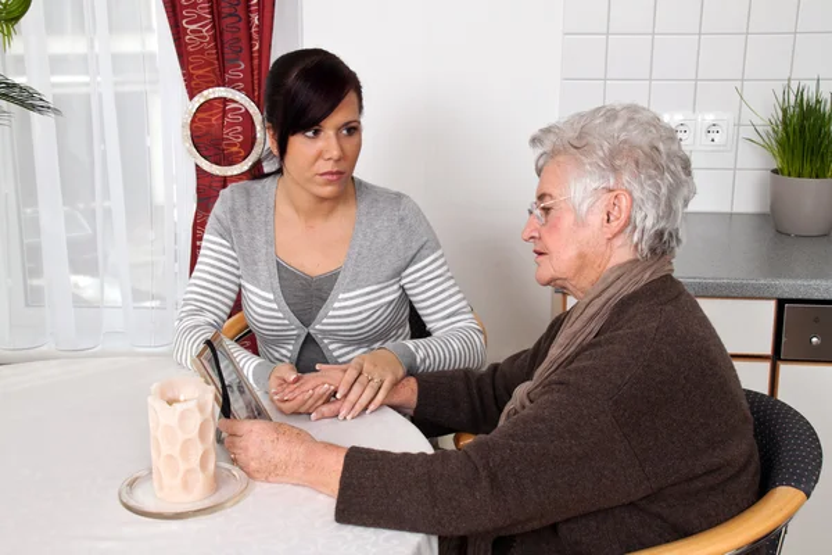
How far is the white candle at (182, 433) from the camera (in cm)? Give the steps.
Endpoints: (180, 377), (188, 502)
Physical size ≈ 16.2 cm
Size in pixels = √((188 − 180)² + (502 − 377)²) = 125 px
Focal length ≈ 970 px
Depth = focal length × physical size ÷ size in pixels = 970 × 16.2 ÷ 125 = 125.7 cm
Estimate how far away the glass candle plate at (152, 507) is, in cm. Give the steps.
Endpoints: (118, 498), (249, 486)
Physical size ≈ 17.2 cm
Size in pixels = √((249 − 118)² + (498 − 486)²) = 132 px
Depth = focal length × physical size ÷ size in pixels = 970 × 17.2 ÷ 132 = 126.4 cm
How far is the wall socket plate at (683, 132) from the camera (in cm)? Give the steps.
Endpoints: (667, 112), (692, 148)
Physical size ≈ 12.2 cm
Size in pixels = √((692 − 667)² + (148 − 112)²) = 44 px
Depth = focal length × physical size ÷ size in pixels = 970 × 12.2 ÷ 44 = 269.0 cm
